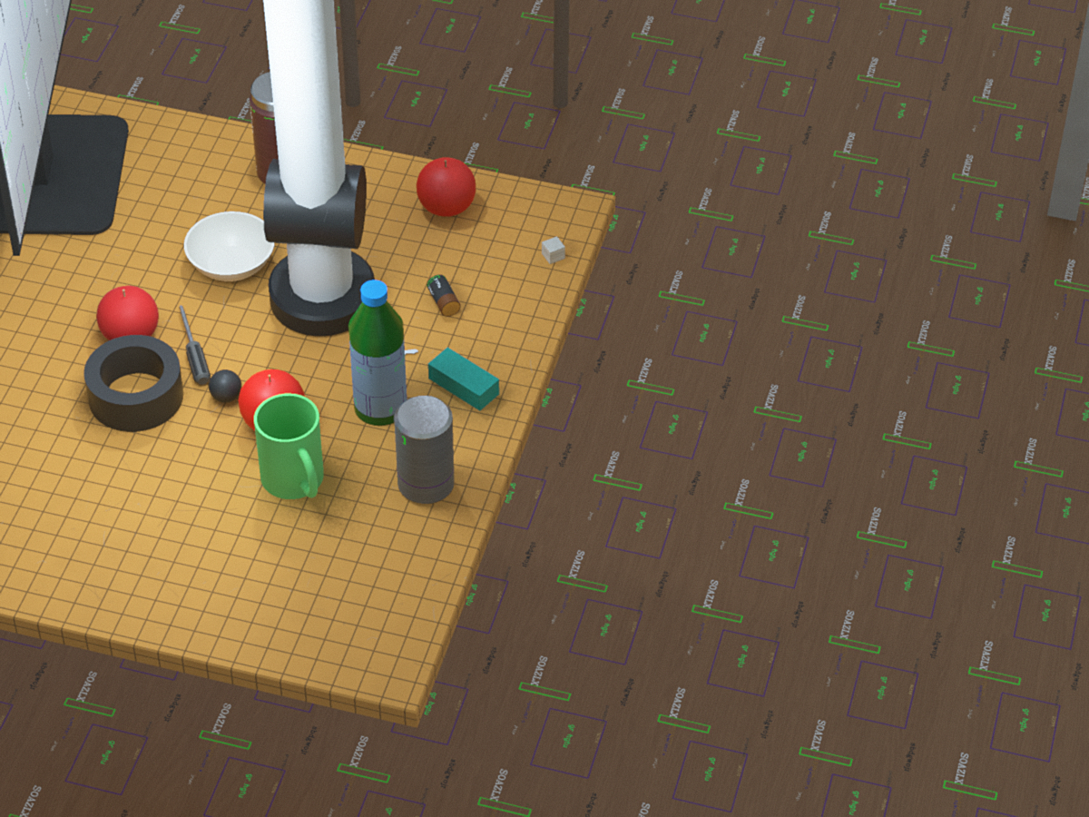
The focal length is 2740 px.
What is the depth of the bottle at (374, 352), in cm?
320.5
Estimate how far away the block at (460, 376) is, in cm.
338.7
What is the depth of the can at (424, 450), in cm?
312.5
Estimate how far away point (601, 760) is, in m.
4.053
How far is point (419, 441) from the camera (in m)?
3.091
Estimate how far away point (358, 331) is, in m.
3.157
